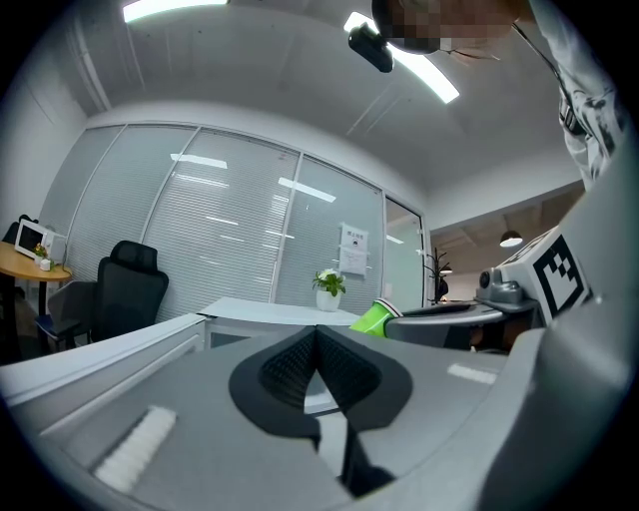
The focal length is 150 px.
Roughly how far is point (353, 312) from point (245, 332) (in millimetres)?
1253

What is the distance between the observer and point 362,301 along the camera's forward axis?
1.38m

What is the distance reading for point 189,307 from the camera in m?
0.82

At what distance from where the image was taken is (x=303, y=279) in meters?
1.19

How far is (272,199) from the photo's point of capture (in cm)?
119.9

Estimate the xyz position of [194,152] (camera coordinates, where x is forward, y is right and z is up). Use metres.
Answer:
(0.968, -1.085, 0.891)

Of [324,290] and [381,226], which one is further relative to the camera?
[381,226]

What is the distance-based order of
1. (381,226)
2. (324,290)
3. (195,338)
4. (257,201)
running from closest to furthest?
(195,338), (324,290), (257,201), (381,226)

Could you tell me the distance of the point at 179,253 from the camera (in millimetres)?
853

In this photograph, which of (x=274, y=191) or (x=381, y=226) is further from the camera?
(x=381, y=226)

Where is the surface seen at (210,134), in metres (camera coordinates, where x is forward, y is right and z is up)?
(1.045, -1.023, 1.140)

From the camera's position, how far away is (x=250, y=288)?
1.02 meters

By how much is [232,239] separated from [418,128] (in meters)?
2.98

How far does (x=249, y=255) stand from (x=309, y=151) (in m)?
1.25

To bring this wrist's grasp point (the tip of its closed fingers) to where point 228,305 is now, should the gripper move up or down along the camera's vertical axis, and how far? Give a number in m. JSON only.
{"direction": "down", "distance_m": 0.084}

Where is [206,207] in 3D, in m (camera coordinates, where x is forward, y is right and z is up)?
(0.975, -0.839, 0.344)

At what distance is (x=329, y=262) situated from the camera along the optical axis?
1310 millimetres

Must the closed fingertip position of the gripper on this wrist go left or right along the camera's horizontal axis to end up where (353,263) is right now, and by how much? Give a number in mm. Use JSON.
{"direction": "right", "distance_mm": 351}

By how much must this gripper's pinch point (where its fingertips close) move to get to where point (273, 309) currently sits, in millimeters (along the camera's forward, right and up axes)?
(290, -130, -110)

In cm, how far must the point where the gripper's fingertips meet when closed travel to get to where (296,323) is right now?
20.9

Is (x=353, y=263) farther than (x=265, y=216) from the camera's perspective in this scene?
Yes

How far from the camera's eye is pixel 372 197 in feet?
5.55

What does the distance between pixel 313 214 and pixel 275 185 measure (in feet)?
1.39

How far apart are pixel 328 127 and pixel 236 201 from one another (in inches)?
62.55

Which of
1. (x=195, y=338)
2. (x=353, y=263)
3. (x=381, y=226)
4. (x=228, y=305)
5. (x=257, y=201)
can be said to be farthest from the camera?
(x=381, y=226)

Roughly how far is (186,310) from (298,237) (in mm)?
1013

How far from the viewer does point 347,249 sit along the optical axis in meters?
1.40
